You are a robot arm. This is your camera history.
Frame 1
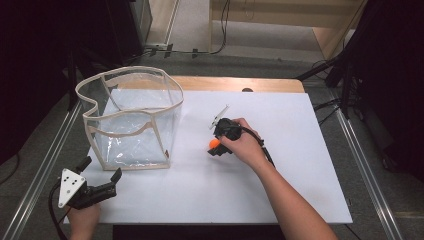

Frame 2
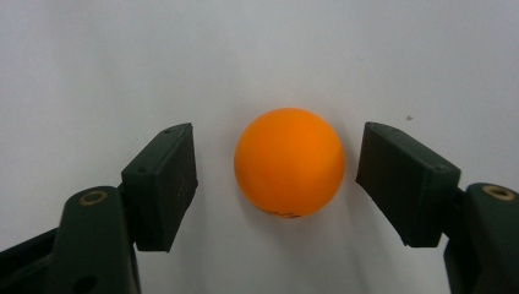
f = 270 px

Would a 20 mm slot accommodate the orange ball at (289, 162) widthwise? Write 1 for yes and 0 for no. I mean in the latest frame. 0
